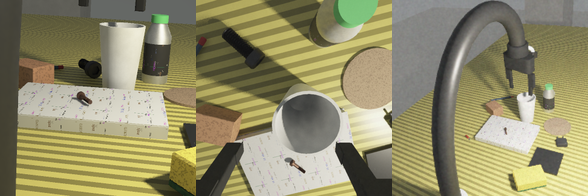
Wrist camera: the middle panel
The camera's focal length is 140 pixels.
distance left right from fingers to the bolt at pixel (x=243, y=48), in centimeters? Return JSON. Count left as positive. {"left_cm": 6.6}
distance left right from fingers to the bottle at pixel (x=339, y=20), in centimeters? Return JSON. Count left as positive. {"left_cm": -4.2}
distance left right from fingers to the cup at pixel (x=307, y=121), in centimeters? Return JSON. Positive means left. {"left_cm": -2.6}
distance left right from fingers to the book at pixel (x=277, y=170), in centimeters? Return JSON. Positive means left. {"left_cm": 2.4}
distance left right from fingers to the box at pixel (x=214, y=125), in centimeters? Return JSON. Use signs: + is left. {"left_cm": 11.6}
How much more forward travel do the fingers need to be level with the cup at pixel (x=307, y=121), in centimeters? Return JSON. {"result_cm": 8.9}
